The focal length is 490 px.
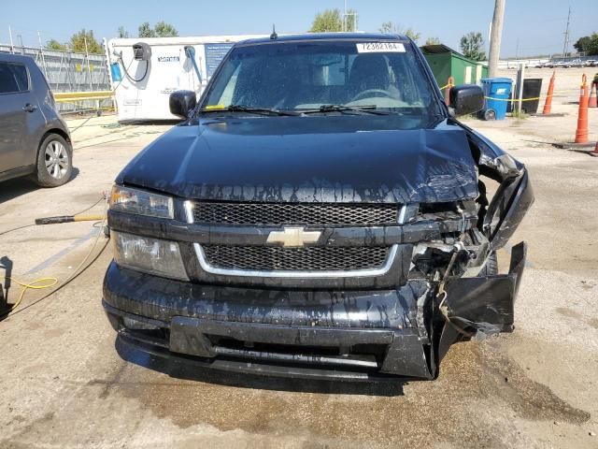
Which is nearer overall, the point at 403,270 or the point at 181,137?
the point at 403,270

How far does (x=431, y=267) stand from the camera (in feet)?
7.18

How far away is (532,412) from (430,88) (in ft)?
6.94

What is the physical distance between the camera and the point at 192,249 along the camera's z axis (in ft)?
7.27

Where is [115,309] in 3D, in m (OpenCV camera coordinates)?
(-0.89, 0.41, 2.37)

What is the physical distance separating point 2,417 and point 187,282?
49.4 inches

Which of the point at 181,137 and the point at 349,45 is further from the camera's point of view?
the point at 349,45

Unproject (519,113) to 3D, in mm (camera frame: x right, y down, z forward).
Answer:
(7126, -3571, 15727)

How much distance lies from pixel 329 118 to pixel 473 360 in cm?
170

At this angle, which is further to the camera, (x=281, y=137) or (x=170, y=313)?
(x=281, y=137)

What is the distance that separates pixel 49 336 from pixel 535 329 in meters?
3.23

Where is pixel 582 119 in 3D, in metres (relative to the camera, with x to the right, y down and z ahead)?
(5.80, -2.15, 9.97)

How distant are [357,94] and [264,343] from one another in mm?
1991

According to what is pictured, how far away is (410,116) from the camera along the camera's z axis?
309 centimetres

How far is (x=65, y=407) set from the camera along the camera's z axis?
8.40 ft

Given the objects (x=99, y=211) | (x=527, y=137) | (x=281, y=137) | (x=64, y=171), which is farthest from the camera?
(x=527, y=137)

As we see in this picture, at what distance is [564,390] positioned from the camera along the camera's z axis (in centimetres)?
259

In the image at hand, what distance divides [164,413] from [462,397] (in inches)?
61.2

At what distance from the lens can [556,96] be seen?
80.1 feet

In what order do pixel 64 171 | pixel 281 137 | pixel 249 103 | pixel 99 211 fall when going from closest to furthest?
pixel 281 137 < pixel 249 103 < pixel 99 211 < pixel 64 171

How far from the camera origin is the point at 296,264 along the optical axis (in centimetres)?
215

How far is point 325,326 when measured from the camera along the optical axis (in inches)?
80.1

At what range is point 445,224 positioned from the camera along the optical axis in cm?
213
